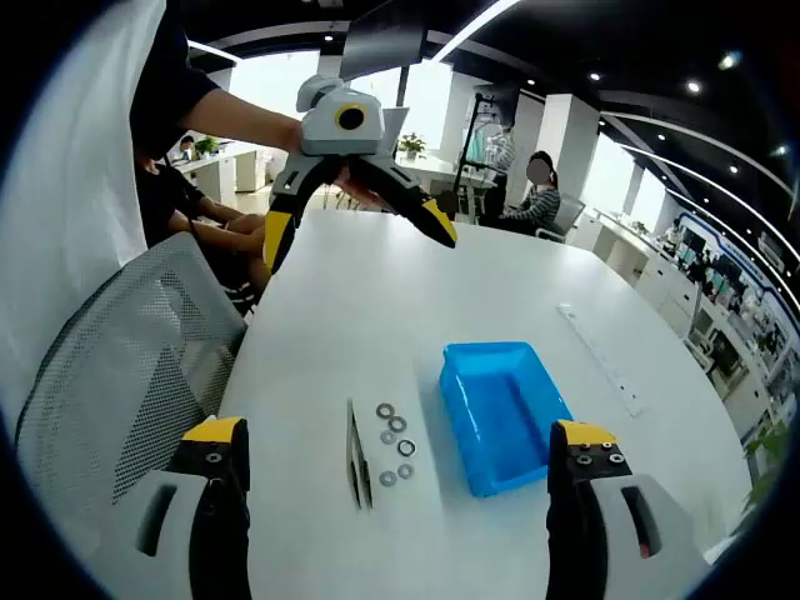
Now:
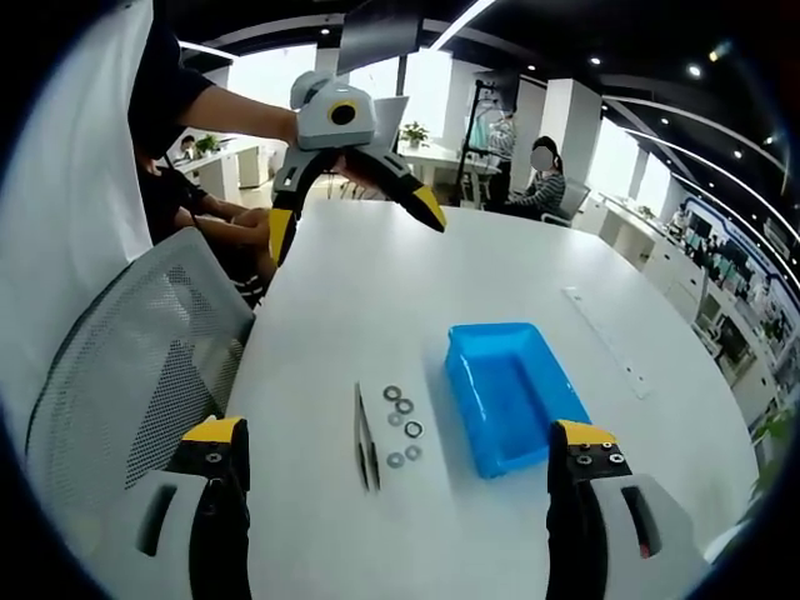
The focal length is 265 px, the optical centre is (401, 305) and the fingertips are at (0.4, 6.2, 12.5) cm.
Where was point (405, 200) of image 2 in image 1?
[412, 213]
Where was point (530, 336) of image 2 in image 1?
[525, 355]
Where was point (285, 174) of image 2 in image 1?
[286, 178]
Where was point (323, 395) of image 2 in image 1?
[315, 410]
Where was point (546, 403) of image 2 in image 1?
[541, 422]
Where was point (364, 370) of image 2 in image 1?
[357, 386]
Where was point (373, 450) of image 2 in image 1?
[365, 469]
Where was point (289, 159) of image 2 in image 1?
[290, 163]
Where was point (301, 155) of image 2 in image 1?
[304, 160]
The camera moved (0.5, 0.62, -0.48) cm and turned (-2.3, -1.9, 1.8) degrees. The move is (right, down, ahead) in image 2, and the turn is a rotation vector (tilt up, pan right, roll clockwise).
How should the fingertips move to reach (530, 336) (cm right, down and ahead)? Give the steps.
Match in image 1: (525, 355)
Lens distortion: small
With the camera's turn undone = (525, 355) rotated by (2.3, 1.9, -1.8) degrees = (536, 341)
Disparity in x = 536 − 530 = 6 px, too small to triangulate
Depth by eye ≈ 30.8 cm
Right of the camera ≈ 16.5 cm
Down from the camera ≈ 4.1 cm
From the fingertips = (right, down, depth) − fingertips = (16.5, 4.1, 30.8) − (0.4, 6.2, 12.5) = (16.1, -2.1, 18.3) cm
Between the fingers? no
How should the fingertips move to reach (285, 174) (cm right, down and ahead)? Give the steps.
Match in image 1: (286, 178)
Lens distortion: too large to triangulate
Depth by eye ≈ 20.6 cm
Right of the camera ≈ -10.7 cm
Down from the camera ≈ -12.1 cm
From the fingertips = (right, down, depth) − fingertips = (-10.7, -12.1, 20.6) − (0.4, 6.2, 12.5) = (-11.1, -18.3, 8.1) cm
Between the fingers? no
